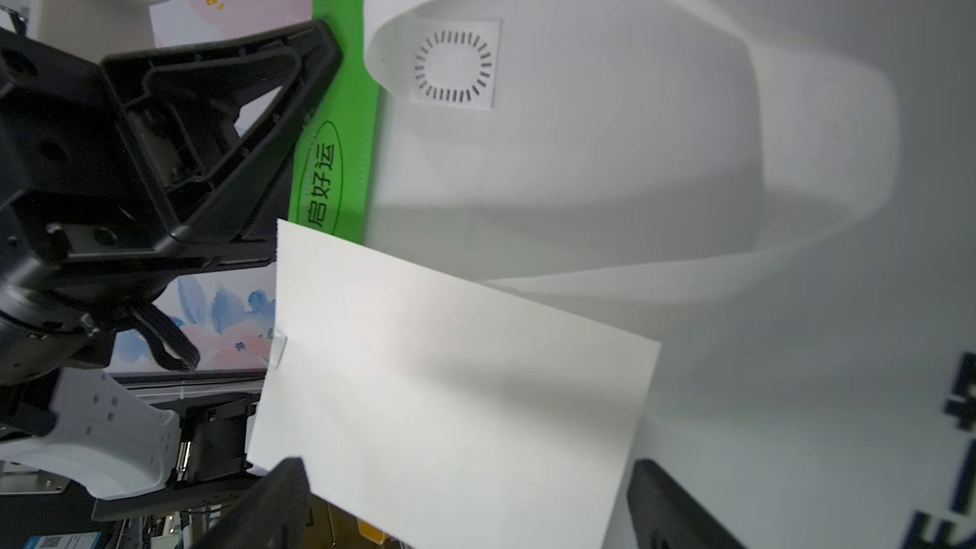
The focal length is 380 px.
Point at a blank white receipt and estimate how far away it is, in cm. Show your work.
Position in the image: (456, 380)
Edge pixels: (393, 535), (474, 283)
Span in pixels = √((474 − 393)² + (535 − 283)²) = 265 px
Real span ≈ 8.5 cm
Depth = focal length × real span / span in pixels = 380 × 8.5 / 265 = 12.2 cm
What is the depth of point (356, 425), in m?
0.13
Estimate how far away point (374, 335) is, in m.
0.12
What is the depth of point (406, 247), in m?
0.13
